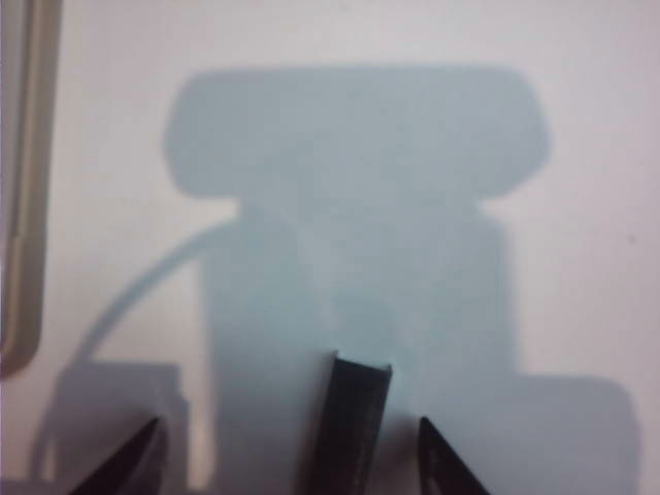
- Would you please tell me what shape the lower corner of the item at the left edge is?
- Its lower corner is smoothly rounded.
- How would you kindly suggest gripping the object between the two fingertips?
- Gently, by its long sides
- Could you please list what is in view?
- Dark strip, pale-edged item, gripper tips, shadows, white surface
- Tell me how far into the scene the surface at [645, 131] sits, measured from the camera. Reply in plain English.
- The surface at [645, 131] sits 3.9 inches from the camera.
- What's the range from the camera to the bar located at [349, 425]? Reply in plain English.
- From where the picture was taken, the bar located at [349, 425] is about 4.0 inches away.
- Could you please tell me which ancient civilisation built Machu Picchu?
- The Inca
